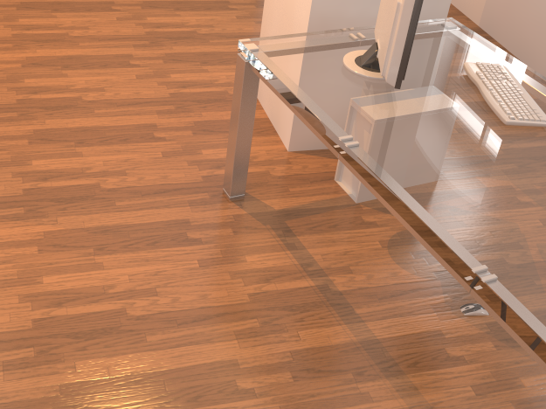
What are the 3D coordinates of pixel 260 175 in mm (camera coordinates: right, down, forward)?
(-58, -139, 3663)

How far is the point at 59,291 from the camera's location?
9.45ft

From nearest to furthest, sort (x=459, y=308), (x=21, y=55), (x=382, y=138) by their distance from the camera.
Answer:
1. (x=382, y=138)
2. (x=459, y=308)
3. (x=21, y=55)

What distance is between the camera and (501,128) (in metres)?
2.74

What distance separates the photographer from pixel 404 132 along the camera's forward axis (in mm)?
2639

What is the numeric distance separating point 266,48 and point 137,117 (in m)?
1.13

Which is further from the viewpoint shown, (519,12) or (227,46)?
(519,12)

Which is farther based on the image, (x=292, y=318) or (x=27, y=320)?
(x=292, y=318)

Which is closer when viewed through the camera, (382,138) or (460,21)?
(382,138)

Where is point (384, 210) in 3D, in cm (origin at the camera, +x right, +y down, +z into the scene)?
(51, 2, 356)

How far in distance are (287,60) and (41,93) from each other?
1655 mm

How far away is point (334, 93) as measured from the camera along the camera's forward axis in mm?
2805

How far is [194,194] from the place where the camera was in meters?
3.47

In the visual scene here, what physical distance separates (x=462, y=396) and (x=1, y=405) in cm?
153

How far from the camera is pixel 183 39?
4.76 m

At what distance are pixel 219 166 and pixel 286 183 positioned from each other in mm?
330

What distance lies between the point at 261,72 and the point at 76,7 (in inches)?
97.9

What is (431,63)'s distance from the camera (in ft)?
10.2

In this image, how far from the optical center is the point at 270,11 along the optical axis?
12.9ft

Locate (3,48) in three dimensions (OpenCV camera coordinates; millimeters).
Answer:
(-1556, -898, 4384)

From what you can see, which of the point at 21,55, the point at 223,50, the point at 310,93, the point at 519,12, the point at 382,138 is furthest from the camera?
the point at 519,12

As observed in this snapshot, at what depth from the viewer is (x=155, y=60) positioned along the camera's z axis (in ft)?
14.7

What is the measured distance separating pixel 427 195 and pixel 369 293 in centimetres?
84
